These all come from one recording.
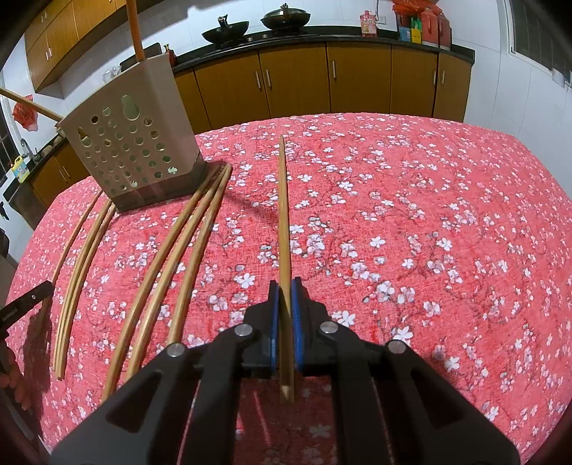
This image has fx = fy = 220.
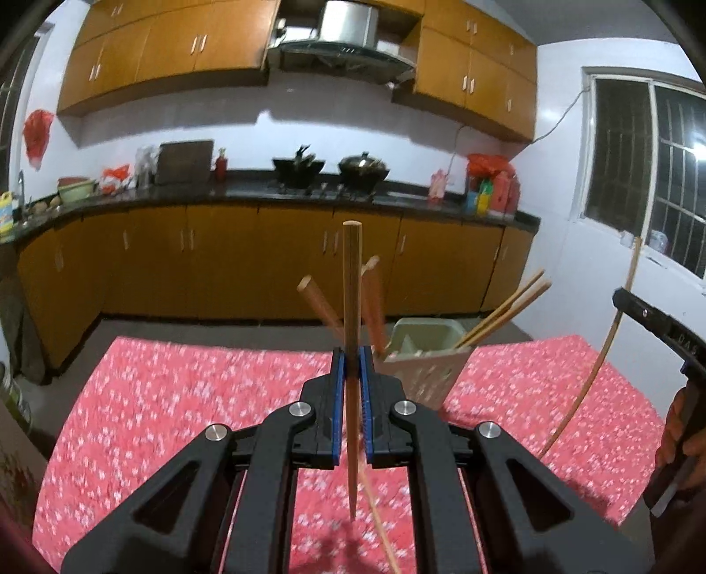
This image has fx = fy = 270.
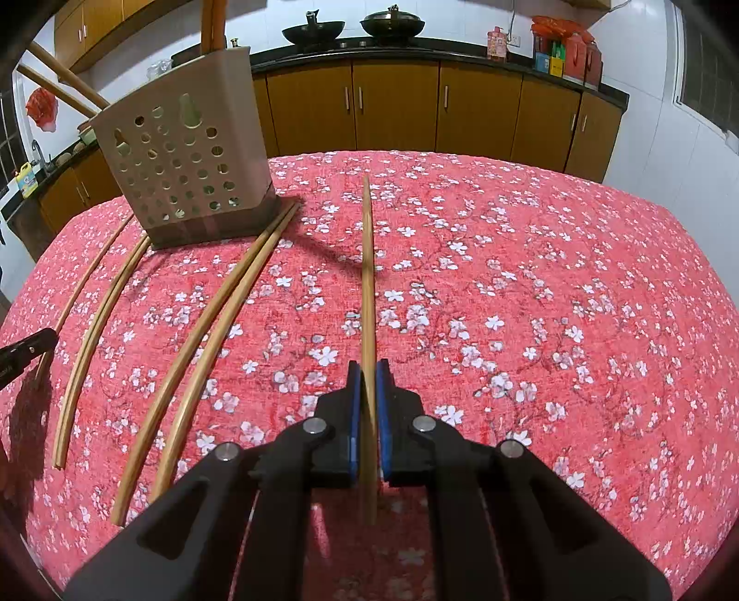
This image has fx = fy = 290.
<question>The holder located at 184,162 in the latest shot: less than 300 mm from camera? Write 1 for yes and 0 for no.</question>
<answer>1</answer>
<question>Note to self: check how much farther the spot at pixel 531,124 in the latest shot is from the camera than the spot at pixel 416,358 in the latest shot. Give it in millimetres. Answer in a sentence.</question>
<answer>My estimate is 900 mm.</answer>
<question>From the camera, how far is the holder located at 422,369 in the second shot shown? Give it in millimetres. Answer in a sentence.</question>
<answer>I'd estimate 286 mm.</answer>
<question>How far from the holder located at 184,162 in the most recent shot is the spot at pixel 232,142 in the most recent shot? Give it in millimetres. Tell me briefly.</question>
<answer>About 42 mm, straight-line.</answer>
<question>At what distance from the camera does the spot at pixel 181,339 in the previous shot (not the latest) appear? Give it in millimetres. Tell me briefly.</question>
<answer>Roughly 1278 mm from the viewpoint.</answer>
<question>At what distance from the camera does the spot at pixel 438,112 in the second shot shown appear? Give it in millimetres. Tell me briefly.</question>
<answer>Roughly 1650 mm from the viewpoint.</answer>
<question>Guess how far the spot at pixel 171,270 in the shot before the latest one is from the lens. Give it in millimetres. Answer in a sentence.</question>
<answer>It's roughly 1229 mm from the lens.</answer>
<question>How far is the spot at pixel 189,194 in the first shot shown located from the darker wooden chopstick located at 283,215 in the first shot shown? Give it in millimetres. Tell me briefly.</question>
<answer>Just about 112 mm.</answer>
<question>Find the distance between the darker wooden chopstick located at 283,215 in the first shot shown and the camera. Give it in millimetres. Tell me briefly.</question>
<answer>Somewhere near 164 mm.</answer>
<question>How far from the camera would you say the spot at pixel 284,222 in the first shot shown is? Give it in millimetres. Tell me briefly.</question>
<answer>159 mm, roughly.</answer>
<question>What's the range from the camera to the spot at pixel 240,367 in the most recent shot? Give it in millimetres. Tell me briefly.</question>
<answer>133 mm or so.</answer>
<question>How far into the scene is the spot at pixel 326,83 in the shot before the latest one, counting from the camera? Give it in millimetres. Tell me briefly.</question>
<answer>Maybe 1468 mm.</answer>
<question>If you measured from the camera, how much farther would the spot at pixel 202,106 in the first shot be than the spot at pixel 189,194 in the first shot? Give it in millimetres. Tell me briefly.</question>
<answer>871 mm.</answer>
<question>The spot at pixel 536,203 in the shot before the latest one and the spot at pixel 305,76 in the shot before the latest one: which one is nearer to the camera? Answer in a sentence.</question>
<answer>I'd say the spot at pixel 305,76 in the shot before the latest one.</answer>
